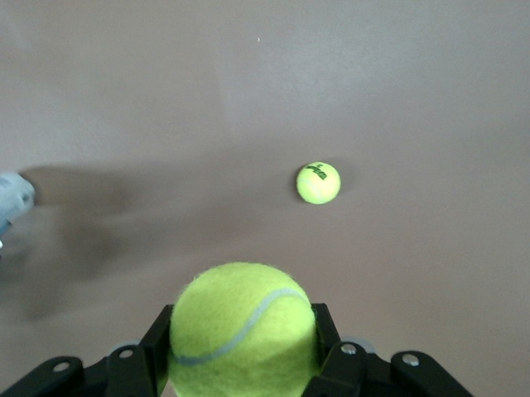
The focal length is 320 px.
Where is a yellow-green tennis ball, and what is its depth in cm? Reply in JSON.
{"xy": [243, 328], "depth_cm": 11.1}
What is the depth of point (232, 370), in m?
0.107
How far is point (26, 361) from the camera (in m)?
0.650
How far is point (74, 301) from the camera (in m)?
0.615
